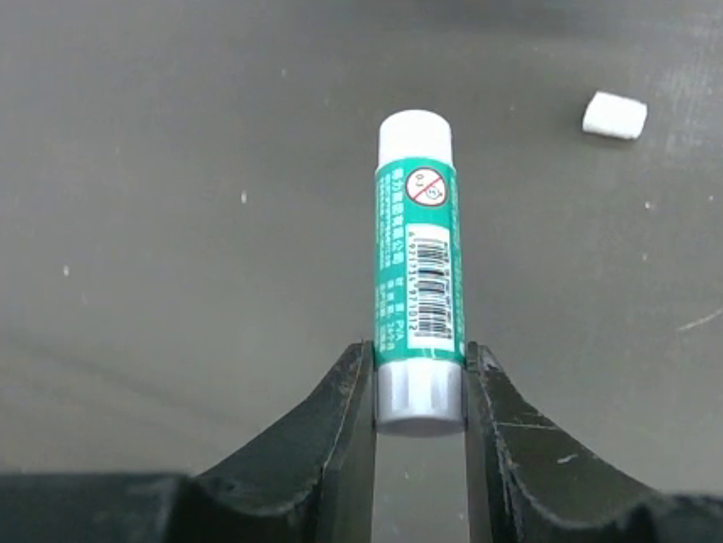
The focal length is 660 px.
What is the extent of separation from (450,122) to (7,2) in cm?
27.0

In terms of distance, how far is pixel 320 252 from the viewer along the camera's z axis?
1.013 ft

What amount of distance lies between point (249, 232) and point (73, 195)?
0.106 metres

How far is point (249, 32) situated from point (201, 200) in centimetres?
8.6

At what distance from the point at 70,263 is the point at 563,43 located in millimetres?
267

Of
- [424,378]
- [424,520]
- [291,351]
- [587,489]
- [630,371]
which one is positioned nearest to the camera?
[587,489]

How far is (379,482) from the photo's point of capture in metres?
0.289

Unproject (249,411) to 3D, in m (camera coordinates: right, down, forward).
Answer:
(-0.052, 0.066, 0.313)

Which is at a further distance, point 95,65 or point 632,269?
point 95,65

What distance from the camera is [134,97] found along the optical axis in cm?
35.2

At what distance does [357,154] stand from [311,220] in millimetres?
37

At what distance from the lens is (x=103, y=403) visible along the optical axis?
340 millimetres

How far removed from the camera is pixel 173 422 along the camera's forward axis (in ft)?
1.069

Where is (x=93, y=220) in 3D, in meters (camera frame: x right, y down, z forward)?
(-0.138, -0.026, 0.353)

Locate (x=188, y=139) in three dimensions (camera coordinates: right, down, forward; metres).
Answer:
(-0.086, -0.066, 0.339)

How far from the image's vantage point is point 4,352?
1.193 feet

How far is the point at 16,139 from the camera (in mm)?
376

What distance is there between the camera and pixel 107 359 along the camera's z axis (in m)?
0.342

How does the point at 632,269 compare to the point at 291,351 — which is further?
the point at 291,351

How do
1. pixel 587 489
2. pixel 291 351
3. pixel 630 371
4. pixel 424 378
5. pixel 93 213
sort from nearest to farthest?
pixel 587 489
pixel 424 378
pixel 630 371
pixel 291 351
pixel 93 213

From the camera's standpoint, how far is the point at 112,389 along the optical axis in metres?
0.339

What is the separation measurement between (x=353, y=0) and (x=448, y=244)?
0.699 ft

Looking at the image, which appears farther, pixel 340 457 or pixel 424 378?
pixel 424 378
